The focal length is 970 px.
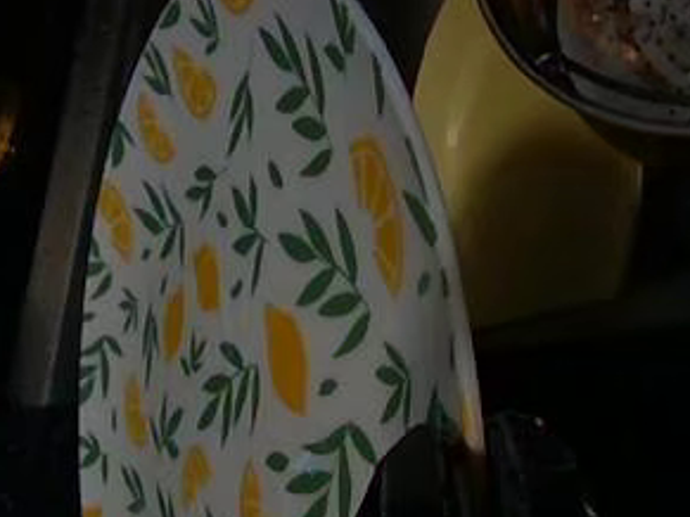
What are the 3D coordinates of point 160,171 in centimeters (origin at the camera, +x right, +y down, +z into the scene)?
(-3.8, -1.8, 20.4)

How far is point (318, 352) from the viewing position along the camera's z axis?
0.515 feet

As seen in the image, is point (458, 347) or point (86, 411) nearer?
point (458, 347)

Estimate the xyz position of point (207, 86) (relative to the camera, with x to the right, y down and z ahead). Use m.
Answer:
(-0.025, -0.031, 0.182)

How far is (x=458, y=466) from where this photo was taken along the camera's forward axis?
0.090m

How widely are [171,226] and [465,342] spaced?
113mm

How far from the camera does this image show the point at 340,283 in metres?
0.151

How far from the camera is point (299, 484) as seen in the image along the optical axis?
0.159m

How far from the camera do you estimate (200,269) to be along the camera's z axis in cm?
19.6

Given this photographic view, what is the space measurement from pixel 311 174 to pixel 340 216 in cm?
1.1

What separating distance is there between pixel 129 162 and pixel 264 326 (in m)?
0.060

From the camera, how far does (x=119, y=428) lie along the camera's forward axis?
8.60 inches

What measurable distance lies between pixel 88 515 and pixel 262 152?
0.103m

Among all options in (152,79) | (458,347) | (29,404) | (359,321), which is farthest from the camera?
(29,404)

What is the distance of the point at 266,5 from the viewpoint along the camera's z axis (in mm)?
160

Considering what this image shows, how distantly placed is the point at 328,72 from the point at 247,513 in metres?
0.079

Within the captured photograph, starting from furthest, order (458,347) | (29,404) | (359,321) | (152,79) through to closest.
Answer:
(29,404), (152,79), (359,321), (458,347)

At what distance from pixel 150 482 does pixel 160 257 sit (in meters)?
0.048

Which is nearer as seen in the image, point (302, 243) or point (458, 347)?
point (458, 347)

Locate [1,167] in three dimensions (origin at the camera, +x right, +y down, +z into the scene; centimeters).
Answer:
(-15.1, -3.9, 43.8)

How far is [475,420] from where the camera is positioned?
96 mm

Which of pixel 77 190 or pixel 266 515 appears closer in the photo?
pixel 266 515

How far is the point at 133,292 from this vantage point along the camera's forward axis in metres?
0.216
